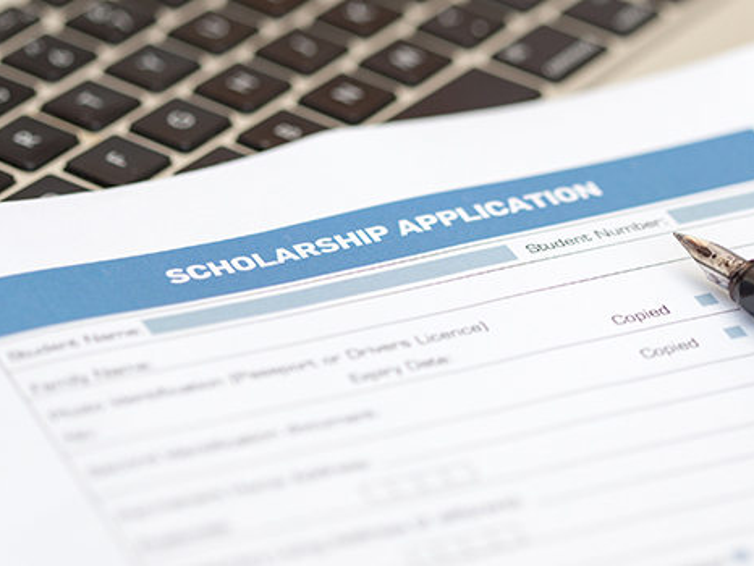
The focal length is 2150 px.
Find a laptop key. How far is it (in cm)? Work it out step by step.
Location: (470, 96)
Edges: (392, 118), (537, 91)
Apparent size = √((537 − 392)² + (118 − 91)²) = 147 px
Physical size ≈ 3.7 cm
Distance from the camera = focal length × physical size / apparent size = 2150 × 3.7 / 147 = 54.1 cm
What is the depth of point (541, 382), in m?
0.428
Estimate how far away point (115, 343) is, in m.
0.430
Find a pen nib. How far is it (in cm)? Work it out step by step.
Location: (712, 259)
Edges: (673, 233), (737, 272)
Apparent size = √((737 − 673)² + (272 − 233)²) = 75 px
Physical size ≈ 1.6 cm
Distance from the camera = focal length × physical size / apparent size = 2150 × 1.6 / 75 = 45.9 cm
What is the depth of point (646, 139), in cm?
50.6
